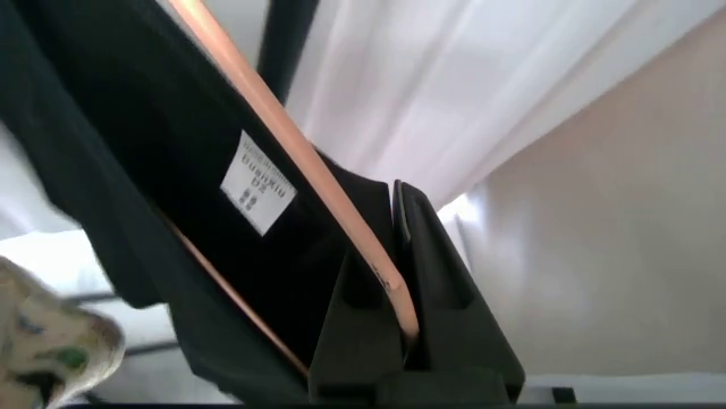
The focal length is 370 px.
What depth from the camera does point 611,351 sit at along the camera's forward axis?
3.287ft

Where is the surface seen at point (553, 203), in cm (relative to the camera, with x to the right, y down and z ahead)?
(59.8, 0.2, 112.8)

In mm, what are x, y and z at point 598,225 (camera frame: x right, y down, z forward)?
(670, 62, 1019)

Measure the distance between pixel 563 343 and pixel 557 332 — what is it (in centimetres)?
3.5

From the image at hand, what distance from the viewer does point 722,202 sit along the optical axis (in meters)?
0.784

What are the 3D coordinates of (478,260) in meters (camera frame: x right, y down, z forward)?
(0.454, 0.220, 1.403)

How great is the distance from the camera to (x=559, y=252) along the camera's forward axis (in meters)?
1.120

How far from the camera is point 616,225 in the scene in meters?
0.979

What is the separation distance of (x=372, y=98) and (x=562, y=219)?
80.5 centimetres

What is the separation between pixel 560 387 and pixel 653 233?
561 millimetres

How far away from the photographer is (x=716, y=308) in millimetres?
808

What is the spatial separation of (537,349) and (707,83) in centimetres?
86.0

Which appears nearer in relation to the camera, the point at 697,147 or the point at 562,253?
the point at 697,147

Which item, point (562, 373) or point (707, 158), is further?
point (562, 373)

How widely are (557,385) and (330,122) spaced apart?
1.092m

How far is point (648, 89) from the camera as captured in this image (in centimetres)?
88.5

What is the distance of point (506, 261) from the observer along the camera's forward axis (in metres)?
1.290

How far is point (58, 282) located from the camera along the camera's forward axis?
37.17 inches

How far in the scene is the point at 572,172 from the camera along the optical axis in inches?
42.05

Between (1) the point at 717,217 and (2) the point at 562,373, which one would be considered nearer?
(1) the point at 717,217

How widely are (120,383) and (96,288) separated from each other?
0.255 meters
